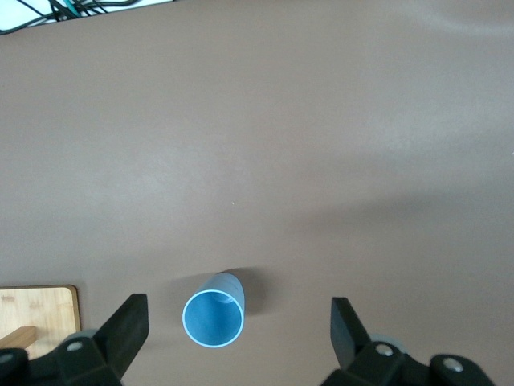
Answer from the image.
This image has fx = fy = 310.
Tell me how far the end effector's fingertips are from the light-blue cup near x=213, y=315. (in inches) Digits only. 13
